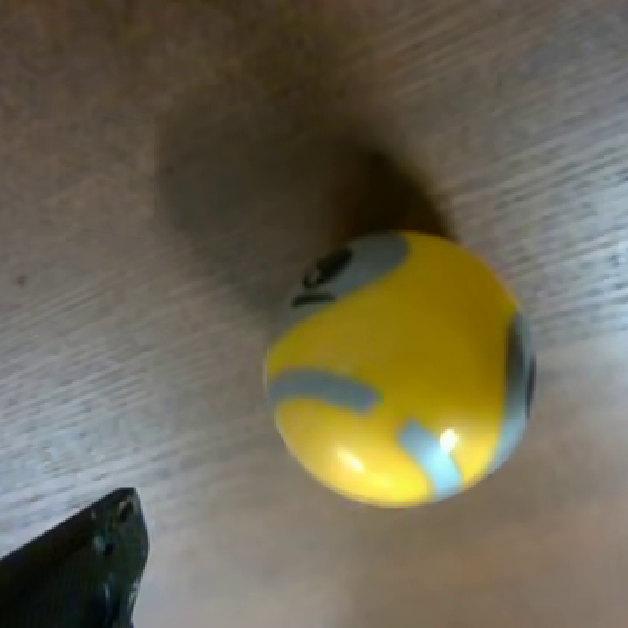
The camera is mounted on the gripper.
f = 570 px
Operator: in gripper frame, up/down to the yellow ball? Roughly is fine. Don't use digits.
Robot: Two centimetres up
